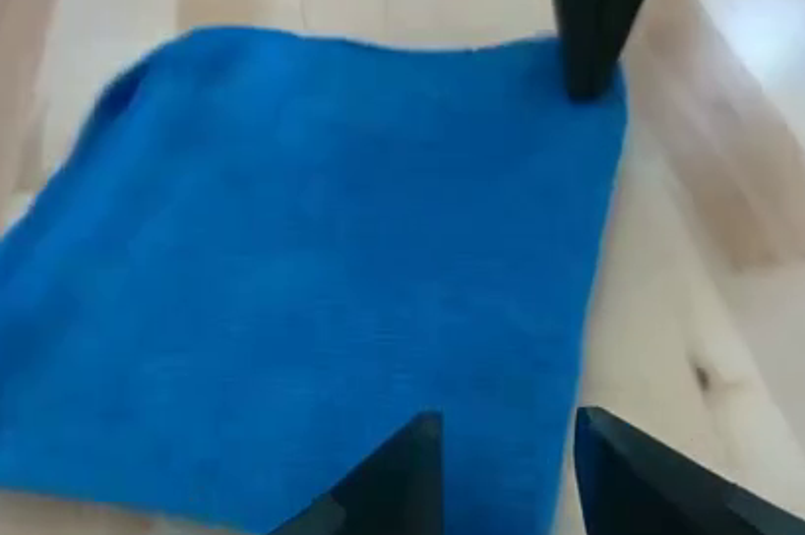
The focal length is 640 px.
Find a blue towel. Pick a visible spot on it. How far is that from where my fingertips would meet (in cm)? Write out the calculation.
Where the fingertips would meet: pixel (505, 439), depth ~ 11.0 cm
Blue towel: pixel (290, 270), depth ~ 14.6 cm
Forward = object depth - fingertip depth = 14.6 - 11.0 = 3.6 cm
Right of the fingertips ~ -4.6 cm
Down from the fingertips ~ -3.2 cm
Total distance = sqrt(forward**2 + right**2 + down**2) = sqrt(3.6**2 + (-4.6)**2 + (-3.2)**2) = 6.7 cm
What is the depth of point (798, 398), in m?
0.138
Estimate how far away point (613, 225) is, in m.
0.167
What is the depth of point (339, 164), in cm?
16.4
